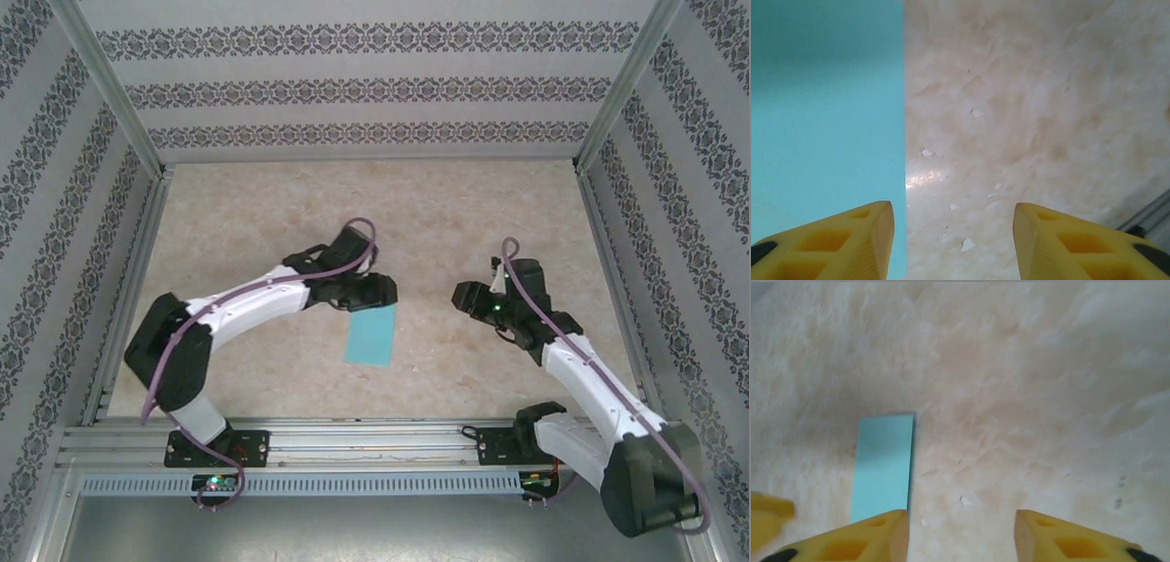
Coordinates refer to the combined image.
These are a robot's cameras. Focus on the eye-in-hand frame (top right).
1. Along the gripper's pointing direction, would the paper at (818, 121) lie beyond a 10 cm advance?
No.
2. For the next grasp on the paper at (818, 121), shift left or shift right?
Left.
